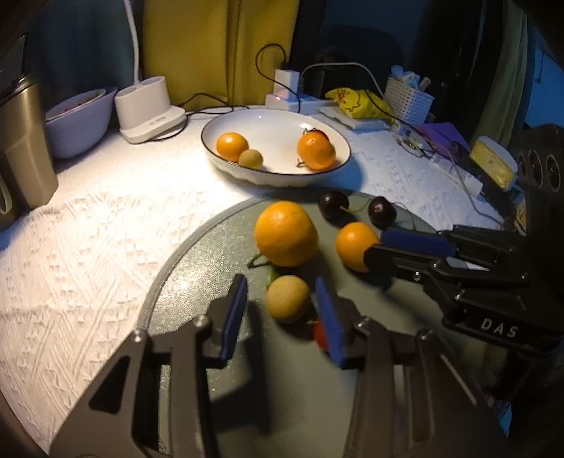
How far is the spot at pixel (376, 163) from me, looking through this camera? Reply in plain English.
From the viewpoint of this photo, the spot at pixel (376, 163) is 0.286 meters away.
What's farther from the viewpoint: the spot at pixel (136, 156) or the spot at pixel (96, 254)? Reply in plain English.
Between the spot at pixel (136, 156) and the spot at pixel (96, 254), the object deeper in the scene is the spot at pixel (136, 156).
Estimate the distance that separates the spot at pixel (96, 254) and the spot at pixel (376, 163). Reply in plain English.
A straight line from the spot at pixel (96, 254) to the spot at pixel (376, 163) would be 0.352 meters long.
Is the spot at pixel (219, 266) nearer than 0.07 meters to the camera or not? Yes or no?
no
How long would a straight line from the spot at pixel (219, 266) to the spot at pixel (309, 327) be? Reply in plain English.
The actual distance between the spot at pixel (219, 266) and the spot at pixel (309, 327) is close to 0.073 meters.
Checking: how far is the spot at pixel (116, 98) from the spot at pixel (136, 156)? Reply in plain English.
distance from the spot at pixel (116, 98) to the spot at pixel (136, 156) is roughly 0.115 meters
Has the spot at pixel (412, 75) got more than 0.7 meters of space between it and the camera? Yes or no?
no
Does the spot at pixel (309, 327) appear closer to the camera than the spot at pixel (116, 98) in this picture? Yes or no?
yes
